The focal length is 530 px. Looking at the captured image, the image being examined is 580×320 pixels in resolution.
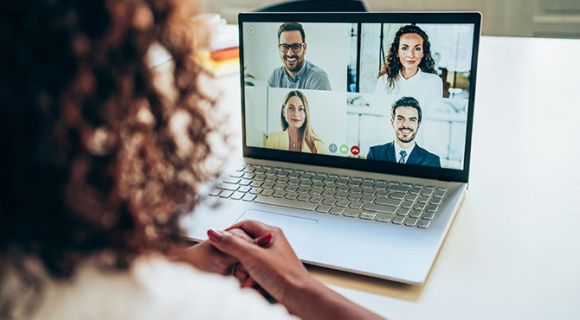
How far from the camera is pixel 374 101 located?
3.12 feet

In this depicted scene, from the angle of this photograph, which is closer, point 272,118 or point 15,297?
point 15,297

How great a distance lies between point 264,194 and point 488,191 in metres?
0.40

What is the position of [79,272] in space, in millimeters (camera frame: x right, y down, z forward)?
(-151, 81, 381)

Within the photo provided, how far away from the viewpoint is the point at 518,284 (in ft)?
2.19

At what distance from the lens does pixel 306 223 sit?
2.67 ft

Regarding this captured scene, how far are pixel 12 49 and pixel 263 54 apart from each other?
0.72m

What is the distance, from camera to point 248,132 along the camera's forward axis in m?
1.08

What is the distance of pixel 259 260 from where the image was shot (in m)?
0.68

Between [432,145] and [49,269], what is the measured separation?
2.34 ft

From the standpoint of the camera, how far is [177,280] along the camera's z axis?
42cm

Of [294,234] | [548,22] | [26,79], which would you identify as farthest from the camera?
[548,22]

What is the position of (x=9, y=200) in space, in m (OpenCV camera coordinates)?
(-0.18, 0.03, 0.34)

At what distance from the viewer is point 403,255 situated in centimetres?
71

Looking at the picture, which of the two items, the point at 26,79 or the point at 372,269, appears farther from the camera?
the point at 372,269

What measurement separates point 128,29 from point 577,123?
119 centimetres

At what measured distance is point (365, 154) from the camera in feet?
3.25

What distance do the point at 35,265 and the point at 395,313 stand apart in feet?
1.35

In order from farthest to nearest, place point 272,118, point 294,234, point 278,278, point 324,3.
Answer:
point 324,3, point 272,118, point 294,234, point 278,278

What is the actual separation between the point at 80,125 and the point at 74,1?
80 mm

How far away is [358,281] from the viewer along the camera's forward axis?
689mm

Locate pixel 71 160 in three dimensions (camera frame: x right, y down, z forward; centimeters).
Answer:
(-15, 0, 35)

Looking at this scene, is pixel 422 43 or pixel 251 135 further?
pixel 251 135
